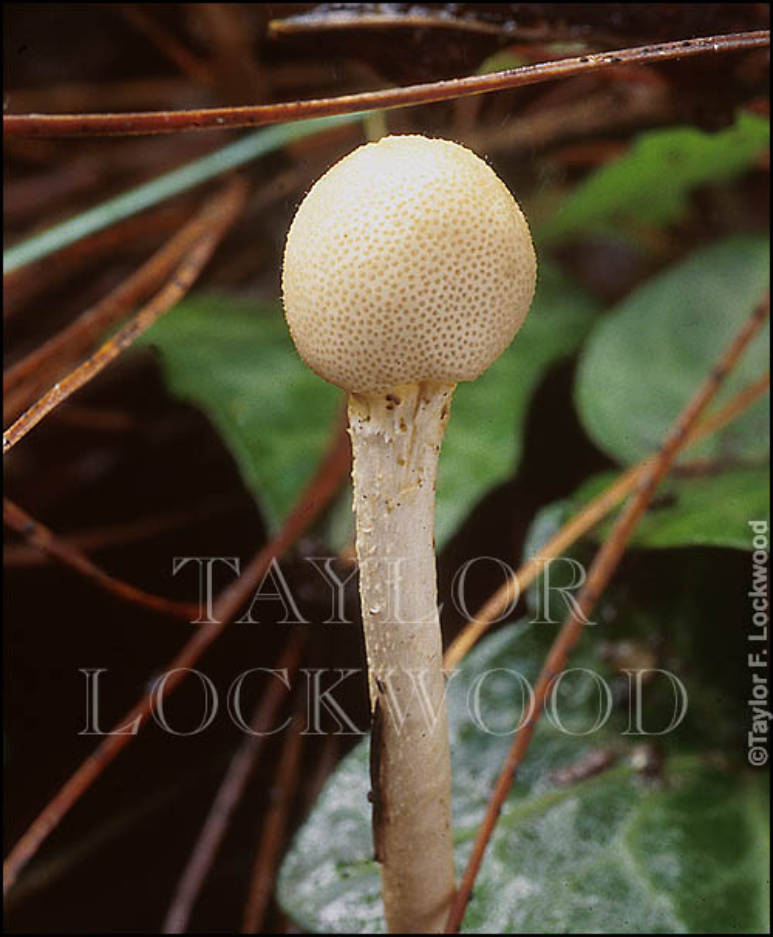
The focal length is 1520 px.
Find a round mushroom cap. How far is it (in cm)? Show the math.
Position in the image: (407, 266)
Endpoints: (317, 371), (490, 170)
Size in pixels = √((490 - 317)² + (371 - 170)²) = 265 px
Real size ≈ 1.0 cm
Distance from the camera = focal length × real size / size in pixels = 1520 × 1.0 / 265 = 5.7 cm
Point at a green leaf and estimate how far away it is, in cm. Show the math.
Position in the image: (507, 401)
Endpoints: (436, 537), (572, 283)
Size in pixels = √((572 - 436)² + (537 - 283)²) = 288 px
Real size ≈ 1.6 cm
Distance from the camera = focal length × real size / size in pixels = 1520 × 1.6 / 288 = 8.4 cm
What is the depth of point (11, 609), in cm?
8.8
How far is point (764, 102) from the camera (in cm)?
8.1
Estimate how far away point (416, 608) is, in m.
0.06
